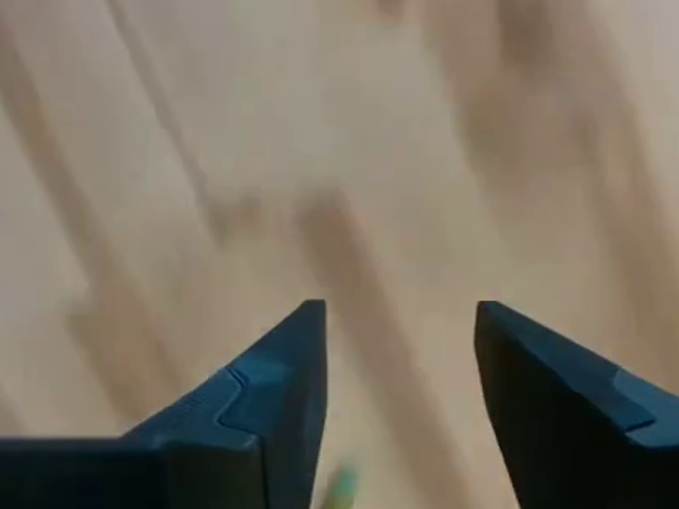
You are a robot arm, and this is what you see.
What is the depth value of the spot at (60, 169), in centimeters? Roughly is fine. 18
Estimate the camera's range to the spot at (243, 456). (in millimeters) 54
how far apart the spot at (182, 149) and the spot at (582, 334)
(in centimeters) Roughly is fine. 15
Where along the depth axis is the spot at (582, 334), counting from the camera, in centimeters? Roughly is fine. 19
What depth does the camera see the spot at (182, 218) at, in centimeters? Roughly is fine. 18
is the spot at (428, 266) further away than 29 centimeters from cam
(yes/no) No.
